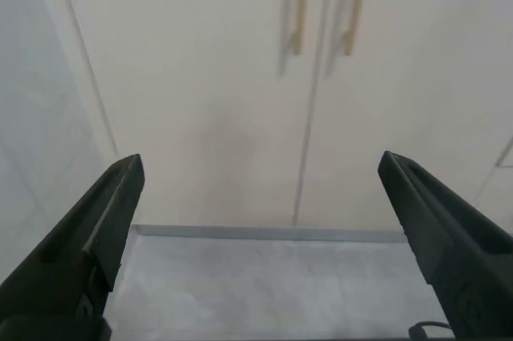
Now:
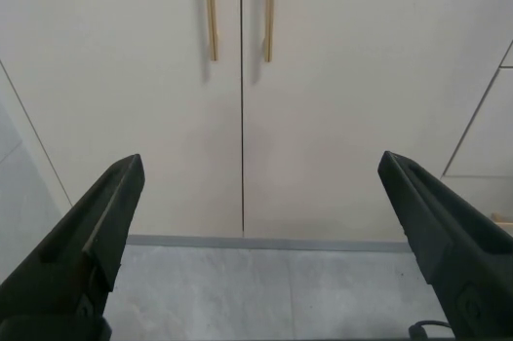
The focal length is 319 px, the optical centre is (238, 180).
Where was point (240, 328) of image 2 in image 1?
[296, 315]
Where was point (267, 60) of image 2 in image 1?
[346, 54]
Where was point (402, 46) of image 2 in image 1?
[470, 41]
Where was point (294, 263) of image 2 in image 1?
[339, 253]
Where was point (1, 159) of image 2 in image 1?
[78, 149]
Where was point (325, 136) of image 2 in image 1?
[387, 127]
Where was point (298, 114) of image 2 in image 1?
[365, 106]
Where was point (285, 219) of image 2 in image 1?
[337, 209]
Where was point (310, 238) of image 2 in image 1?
[358, 227]
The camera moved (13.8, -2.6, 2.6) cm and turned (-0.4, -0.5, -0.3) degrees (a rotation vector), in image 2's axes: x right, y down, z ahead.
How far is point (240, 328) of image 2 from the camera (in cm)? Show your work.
Match in image 1: (296, 315)
Lens distortion: small
Corrected for the turn = (296, 315) rotated by (0.4, 0.5, 0.3) degrees = (298, 313)
Shift in x = 298 − 240 = 58 px
Pixels from centre = 298 − 238 = 60 px
Depth = (focal length × move right − pixels from centre × move ahead) ÷ shift = (319 × 13.8 − 60 × 2.6) ÷ 58 = (4402.2 − 156) ÷ 58 = 4246.2 ÷ 58 = 73.2 cm
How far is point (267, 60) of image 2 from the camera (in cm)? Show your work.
Match in image 1: (346, 54)
Lens distortion: small
Corrected for the turn = (346, 54) rotated by (0.4, 0.5, 0.3) degrees = (350, 52)
Shift in x = 350 − 267 = 83 px
Pixels from centre = 350 − 238 = 112 px
Depth = (focal length × move right − pixels from centre × move ahead) ÷ shift = (319 × 13.8 − 112 × 2.6) ÷ 83 = (4402.2 − 291.2) ÷ 83 = 4111 ÷ 83 = 49.5 cm
